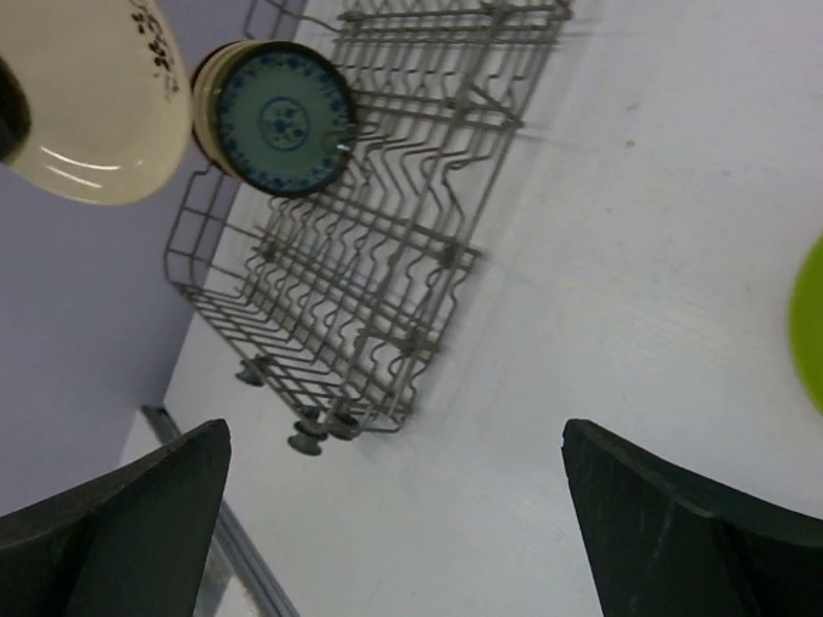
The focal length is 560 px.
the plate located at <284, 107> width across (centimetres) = 15
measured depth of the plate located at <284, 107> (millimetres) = 572
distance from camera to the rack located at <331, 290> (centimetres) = 59
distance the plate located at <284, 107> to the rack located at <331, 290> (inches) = 8
